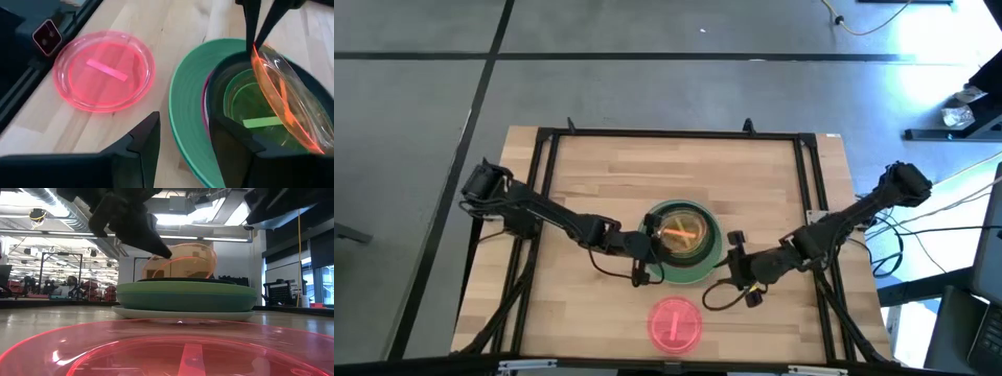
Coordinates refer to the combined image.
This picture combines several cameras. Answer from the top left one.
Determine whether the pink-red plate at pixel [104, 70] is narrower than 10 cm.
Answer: Nope
